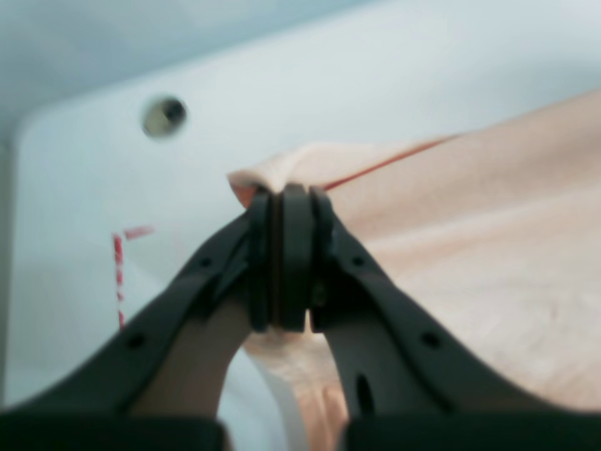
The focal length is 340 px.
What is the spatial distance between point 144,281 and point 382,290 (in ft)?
1.228

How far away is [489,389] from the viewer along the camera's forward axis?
5.4 cm

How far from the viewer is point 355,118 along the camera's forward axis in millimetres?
418

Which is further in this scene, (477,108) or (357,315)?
(477,108)

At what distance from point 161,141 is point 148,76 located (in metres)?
0.114

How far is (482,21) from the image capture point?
0.431 m

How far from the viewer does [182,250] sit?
0.393 m

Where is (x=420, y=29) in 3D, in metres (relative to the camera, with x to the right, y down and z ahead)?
(0.151, -0.248, 0.438)

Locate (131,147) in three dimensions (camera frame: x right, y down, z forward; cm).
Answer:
(-23.1, -10.6, 45.4)

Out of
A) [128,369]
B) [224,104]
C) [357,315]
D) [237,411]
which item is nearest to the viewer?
[128,369]

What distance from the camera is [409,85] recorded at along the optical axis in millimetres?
420

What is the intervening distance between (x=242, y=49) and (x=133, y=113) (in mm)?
177

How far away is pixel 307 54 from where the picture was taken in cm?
45.4

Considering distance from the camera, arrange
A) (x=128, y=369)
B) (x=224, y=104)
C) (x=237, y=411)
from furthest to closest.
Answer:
(x=224, y=104) > (x=237, y=411) > (x=128, y=369)

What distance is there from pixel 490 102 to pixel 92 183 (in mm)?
504

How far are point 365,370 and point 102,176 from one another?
0.474 m

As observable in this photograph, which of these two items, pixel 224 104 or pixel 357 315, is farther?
pixel 224 104

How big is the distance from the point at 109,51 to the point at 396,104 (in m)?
0.378

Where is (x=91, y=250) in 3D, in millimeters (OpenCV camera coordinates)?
(-261, 31, 414)

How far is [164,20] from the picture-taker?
417mm

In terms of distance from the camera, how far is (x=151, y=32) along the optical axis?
428mm

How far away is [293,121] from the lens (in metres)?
0.428

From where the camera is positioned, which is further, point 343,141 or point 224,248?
point 343,141
